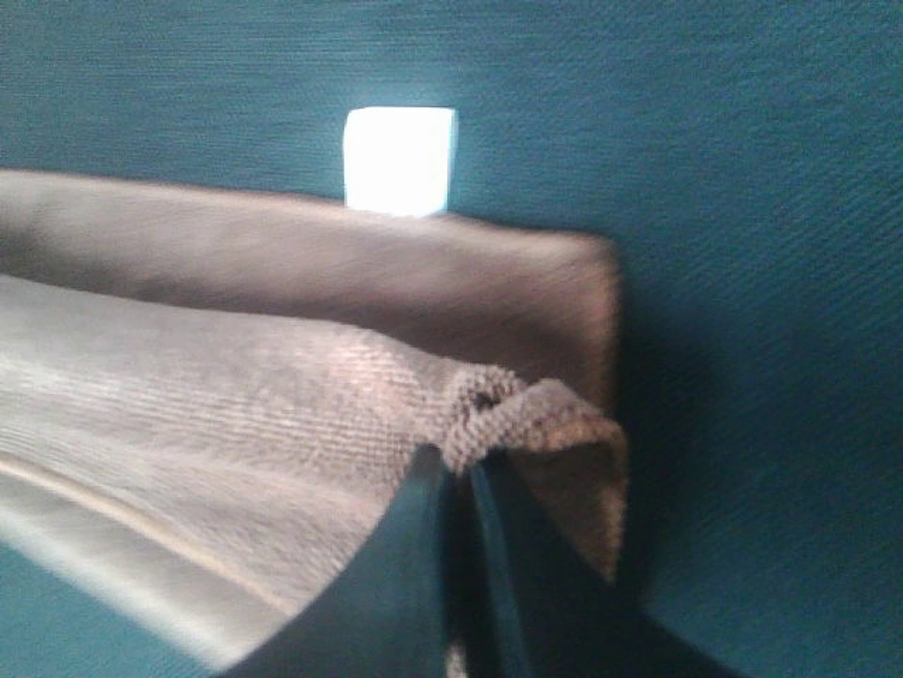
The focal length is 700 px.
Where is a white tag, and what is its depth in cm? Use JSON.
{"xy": [401, 158], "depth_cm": 14.6}
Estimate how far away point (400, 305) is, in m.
0.15
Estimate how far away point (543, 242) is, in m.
0.14
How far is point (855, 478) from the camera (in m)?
0.11
